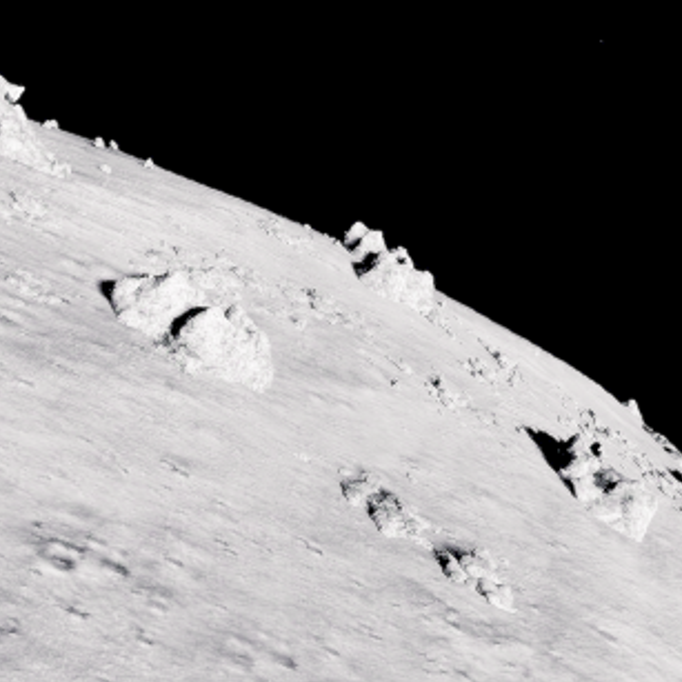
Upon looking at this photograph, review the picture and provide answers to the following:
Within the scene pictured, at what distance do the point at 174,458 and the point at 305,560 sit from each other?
4761 millimetres

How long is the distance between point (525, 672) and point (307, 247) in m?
37.2

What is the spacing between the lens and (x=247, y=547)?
726 inches

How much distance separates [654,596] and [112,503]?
1028 inches

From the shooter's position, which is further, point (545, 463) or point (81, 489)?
point (545, 463)

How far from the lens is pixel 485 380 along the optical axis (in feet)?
157

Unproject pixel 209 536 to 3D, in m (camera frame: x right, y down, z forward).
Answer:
(-3.32, 4.92, 17.97)

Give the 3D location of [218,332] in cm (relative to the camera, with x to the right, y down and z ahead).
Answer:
(-473, -35, 2732)

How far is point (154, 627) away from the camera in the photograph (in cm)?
1402

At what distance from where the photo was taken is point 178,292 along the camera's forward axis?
28.2m

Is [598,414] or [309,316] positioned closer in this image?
[309,316]

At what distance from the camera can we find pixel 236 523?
758 inches

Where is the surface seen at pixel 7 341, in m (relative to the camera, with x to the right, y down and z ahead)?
(-10.28, 0.00, 21.71)

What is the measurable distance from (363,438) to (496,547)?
6752 mm

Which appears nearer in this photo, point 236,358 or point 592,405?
point 236,358

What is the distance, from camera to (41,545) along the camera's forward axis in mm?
14394

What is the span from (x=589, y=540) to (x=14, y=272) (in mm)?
28060

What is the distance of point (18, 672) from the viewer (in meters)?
11.4

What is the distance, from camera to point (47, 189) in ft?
124

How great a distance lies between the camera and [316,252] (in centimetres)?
5297

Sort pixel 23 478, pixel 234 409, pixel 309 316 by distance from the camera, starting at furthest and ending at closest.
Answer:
pixel 309 316 → pixel 234 409 → pixel 23 478

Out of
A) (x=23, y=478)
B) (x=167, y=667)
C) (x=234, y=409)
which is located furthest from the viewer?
(x=234, y=409)

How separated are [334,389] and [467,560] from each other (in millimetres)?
11334
